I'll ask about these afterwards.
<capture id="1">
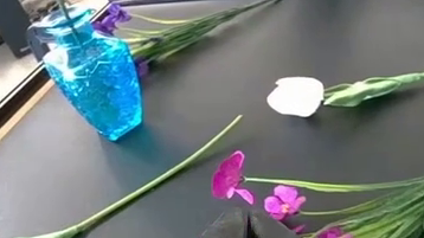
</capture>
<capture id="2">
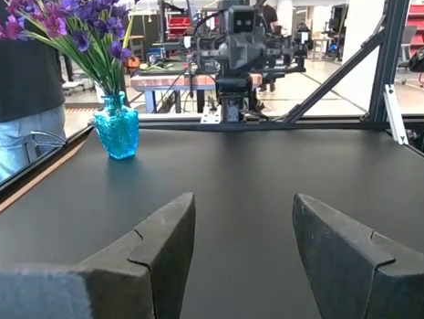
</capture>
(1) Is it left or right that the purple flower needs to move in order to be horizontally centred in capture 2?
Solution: right
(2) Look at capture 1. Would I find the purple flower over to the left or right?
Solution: right
